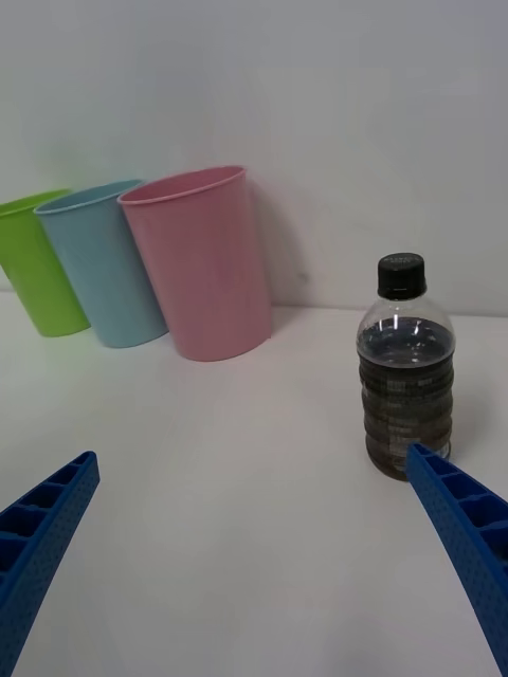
Question: Find the bottle. Give the pixel, then the depth in m.
Answer: (404, 370), 0.28 m

